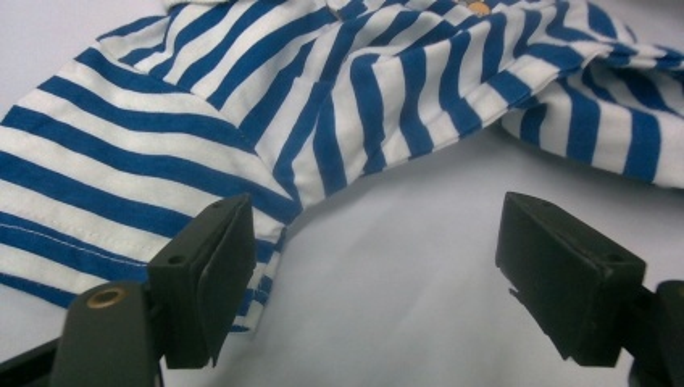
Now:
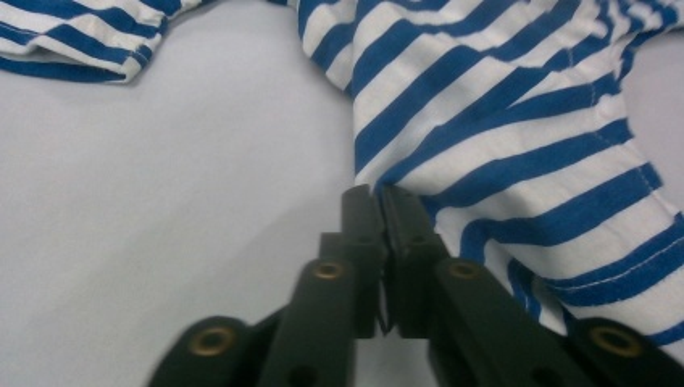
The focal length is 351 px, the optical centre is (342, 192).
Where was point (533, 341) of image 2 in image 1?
on the gripper
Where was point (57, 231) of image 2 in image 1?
out of view
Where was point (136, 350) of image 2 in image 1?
out of view
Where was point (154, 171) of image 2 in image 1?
out of view
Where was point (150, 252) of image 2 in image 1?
out of view
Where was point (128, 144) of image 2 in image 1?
out of view
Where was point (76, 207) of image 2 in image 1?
out of view
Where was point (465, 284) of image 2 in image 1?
on the gripper
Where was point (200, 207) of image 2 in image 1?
out of view
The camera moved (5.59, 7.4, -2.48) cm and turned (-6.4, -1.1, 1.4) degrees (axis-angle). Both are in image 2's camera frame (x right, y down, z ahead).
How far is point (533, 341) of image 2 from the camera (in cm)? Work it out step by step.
Same point in image 1: it moves with the camera, so can't triangulate
Depth ≈ 5.1 cm
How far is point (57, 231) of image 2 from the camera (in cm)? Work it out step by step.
Same point in image 1: out of view, so can't triangulate
Depth ≈ 11.0 cm
